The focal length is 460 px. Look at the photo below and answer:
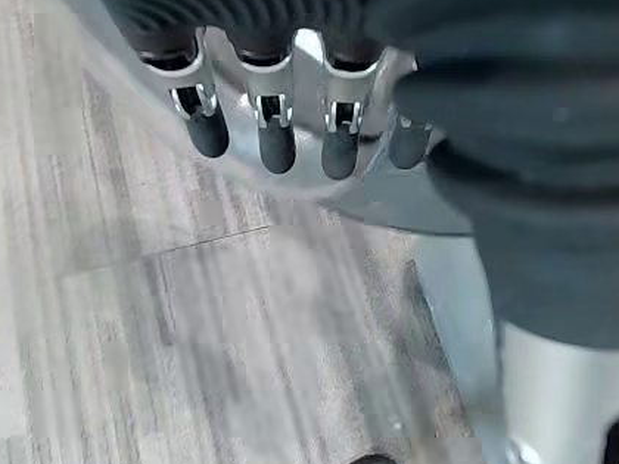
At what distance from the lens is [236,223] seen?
0.63 meters

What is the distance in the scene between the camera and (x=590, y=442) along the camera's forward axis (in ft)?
0.26

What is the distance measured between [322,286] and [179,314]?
7.31 inches

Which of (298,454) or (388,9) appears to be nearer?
(388,9)

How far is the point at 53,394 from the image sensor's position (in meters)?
0.55

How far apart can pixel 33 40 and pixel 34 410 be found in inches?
21.47

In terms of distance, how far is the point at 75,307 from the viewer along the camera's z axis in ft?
1.92

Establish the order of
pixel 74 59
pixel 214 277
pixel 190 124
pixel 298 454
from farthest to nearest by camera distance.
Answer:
pixel 74 59, pixel 214 277, pixel 298 454, pixel 190 124

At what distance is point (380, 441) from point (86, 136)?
0.57 m

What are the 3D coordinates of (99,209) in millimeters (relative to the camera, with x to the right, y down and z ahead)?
(-282, -29, 633)

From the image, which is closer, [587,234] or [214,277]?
[587,234]

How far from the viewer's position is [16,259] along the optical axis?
0.60 metres

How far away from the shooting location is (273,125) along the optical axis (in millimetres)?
160

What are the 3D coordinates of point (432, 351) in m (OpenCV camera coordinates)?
(0.158, 0.154, 0.577)

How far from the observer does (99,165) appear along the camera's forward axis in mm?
657

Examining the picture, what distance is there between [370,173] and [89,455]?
0.50 m

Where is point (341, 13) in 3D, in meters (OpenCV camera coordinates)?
(0.005, -0.033, 0.071)

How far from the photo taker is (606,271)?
58mm

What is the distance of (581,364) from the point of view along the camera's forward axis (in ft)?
0.23

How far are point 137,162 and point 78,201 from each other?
0.304 ft

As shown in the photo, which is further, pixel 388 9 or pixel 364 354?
pixel 364 354

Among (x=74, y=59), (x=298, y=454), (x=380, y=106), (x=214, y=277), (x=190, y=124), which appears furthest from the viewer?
(x=74, y=59)

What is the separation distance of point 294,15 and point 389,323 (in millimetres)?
543
